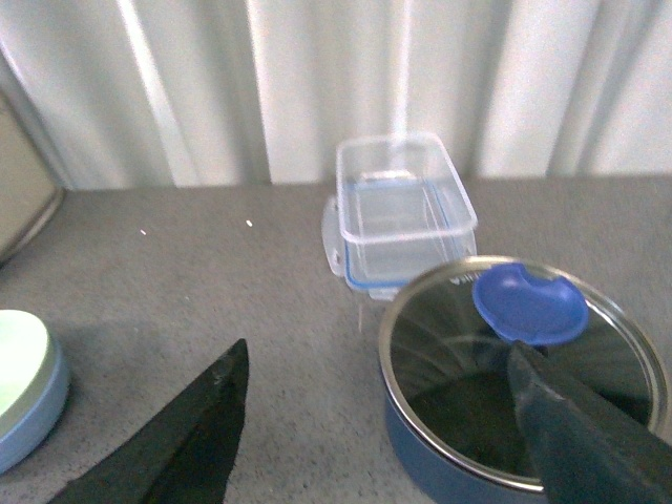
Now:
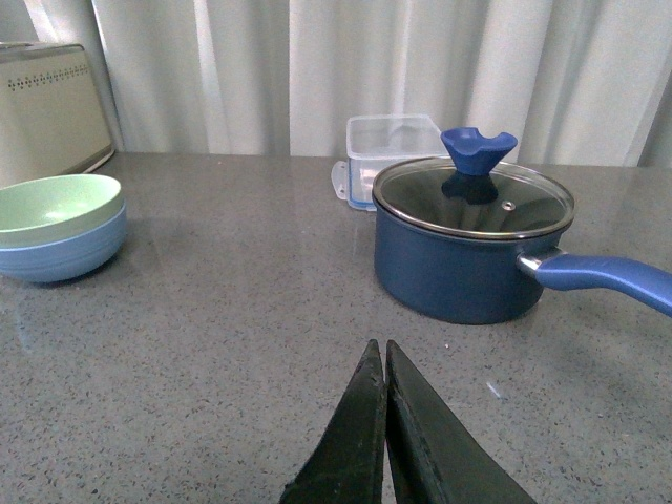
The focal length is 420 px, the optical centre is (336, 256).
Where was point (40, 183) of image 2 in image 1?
out of view
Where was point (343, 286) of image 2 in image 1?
[348, 454]
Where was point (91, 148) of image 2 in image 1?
[29, 206]
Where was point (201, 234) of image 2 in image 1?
[167, 353]
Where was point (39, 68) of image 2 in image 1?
out of view
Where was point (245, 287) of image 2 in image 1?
hidden
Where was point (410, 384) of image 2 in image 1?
on the gripper
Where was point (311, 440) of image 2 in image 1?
out of view
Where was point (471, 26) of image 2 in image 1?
[491, 13]
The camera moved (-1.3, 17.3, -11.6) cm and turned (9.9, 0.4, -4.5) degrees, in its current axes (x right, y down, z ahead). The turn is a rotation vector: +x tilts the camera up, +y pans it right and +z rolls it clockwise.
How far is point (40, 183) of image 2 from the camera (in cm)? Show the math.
Match in image 1: out of view, so can't triangulate
Estimated depth ≈ 44.8 cm
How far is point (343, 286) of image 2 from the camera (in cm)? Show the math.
Match in image 1: (348, 454)
Lens distortion: small
With the camera's turn undone = (348, 454) rotated by (-9.9, -0.4, 4.5) degrees = (326, 552)
Parallax in y = 552 - 286 = 266 px
Pixels from centre = 552 - 256 = 296 px
Depth = (focal length * move down - pixels from centre * move ahead) / parallax = (420 * 17.3 - 296 * (-11.6)) / 266 = (7266 - (-3433.6)) / 266 = 10699.6 / 266 = 40.2 cm
